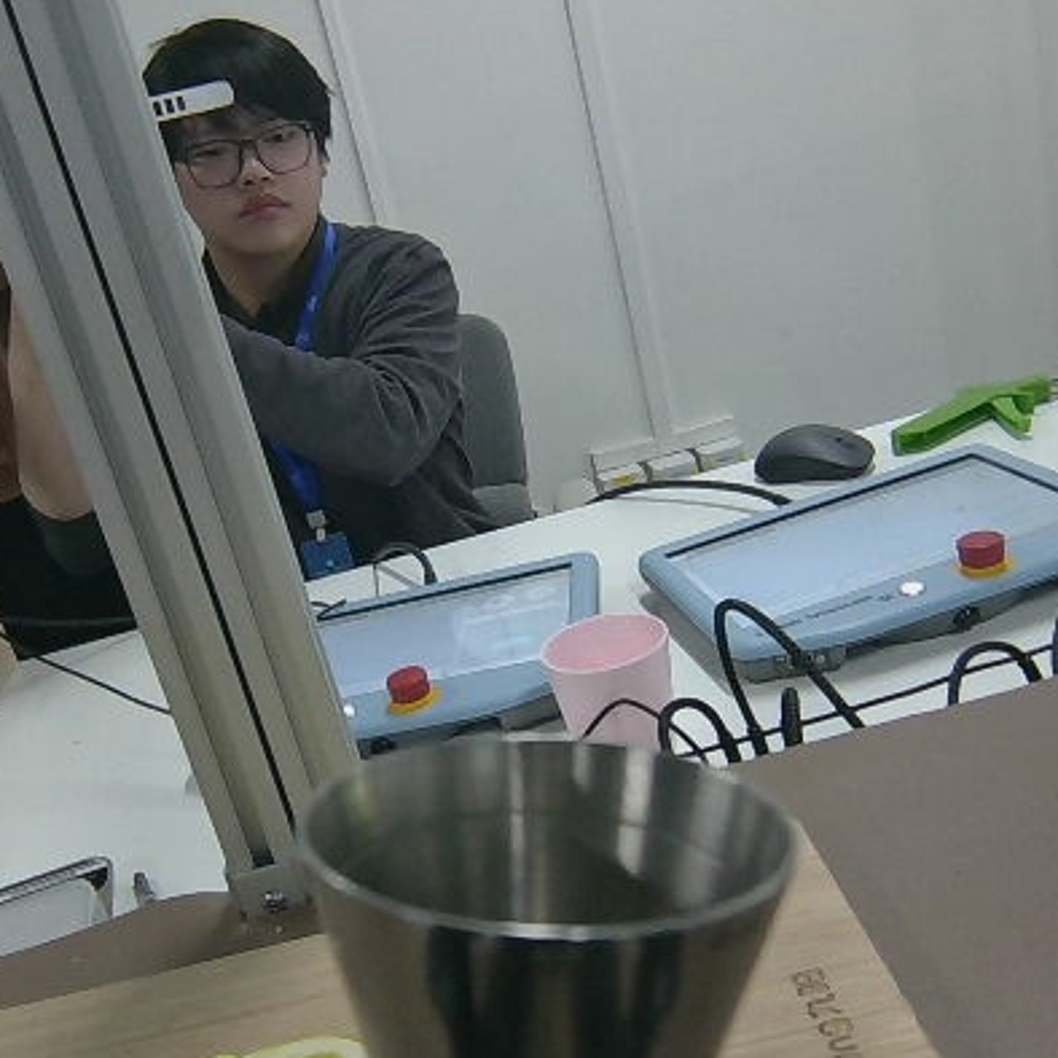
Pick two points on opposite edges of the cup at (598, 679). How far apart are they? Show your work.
True span ~ 6.8 cm
Edges: (551, 679), (669, 679)
Span in pixels = 669 - 551 = 118 px
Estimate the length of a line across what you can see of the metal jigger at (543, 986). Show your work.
True span ~ 3.6 cm
Edges: (347, 986), (742, 986)
Span in pixels = 742 - 347 = 395 px
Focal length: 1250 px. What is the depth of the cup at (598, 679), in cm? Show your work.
Depth = focal length * true span / span in pixels = 1250 * 6.8 / 118 = 72.0 cm
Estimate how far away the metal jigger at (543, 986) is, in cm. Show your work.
Depth = focal length * true span / span in pixels = 1250 * 3.6 / 395 = 11.4 cm
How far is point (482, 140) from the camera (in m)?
2.245
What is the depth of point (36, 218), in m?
0.420
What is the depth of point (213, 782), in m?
0.500
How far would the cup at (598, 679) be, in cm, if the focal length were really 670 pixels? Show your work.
Depth = focal length * true span / span in pixels = 670 * 6.8 / 118 = 38.6 cm
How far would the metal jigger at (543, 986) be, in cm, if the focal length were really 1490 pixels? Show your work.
Depth = focal length * true span / span in pixels = 1490 * 3.6 / 395 = 13.6 cm
